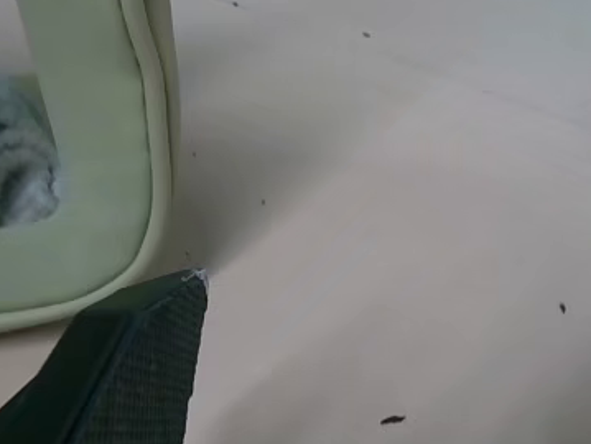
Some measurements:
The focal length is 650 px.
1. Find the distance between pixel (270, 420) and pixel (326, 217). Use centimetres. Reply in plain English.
7.3 cm
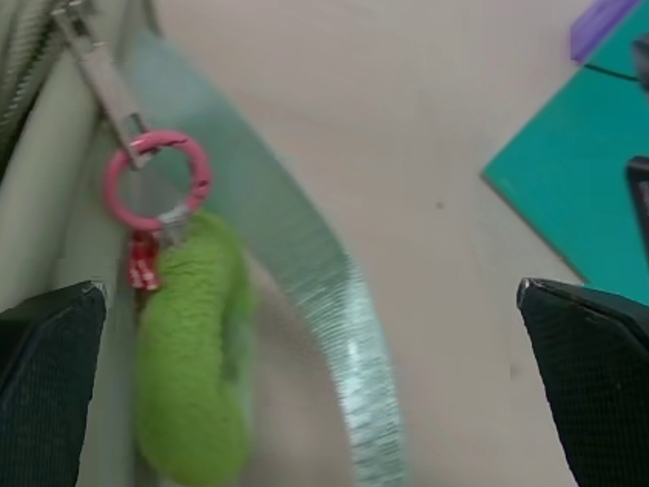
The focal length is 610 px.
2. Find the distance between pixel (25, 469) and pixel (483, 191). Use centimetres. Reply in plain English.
34.1 cm
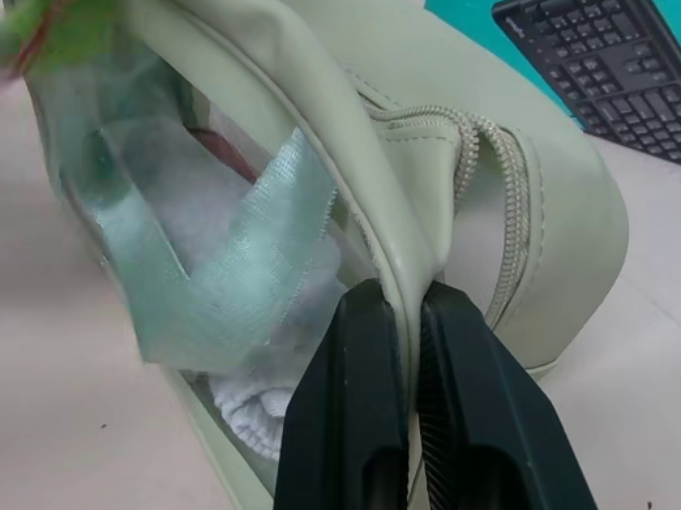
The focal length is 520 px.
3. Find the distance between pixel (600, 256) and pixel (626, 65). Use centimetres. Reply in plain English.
32.6 cm
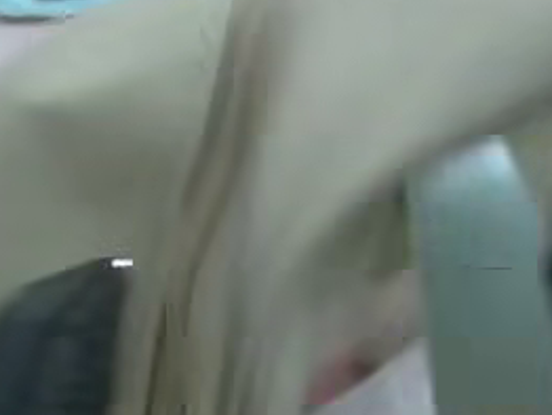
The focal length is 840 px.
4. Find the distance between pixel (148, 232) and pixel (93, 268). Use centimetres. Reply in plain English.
0.9 cm
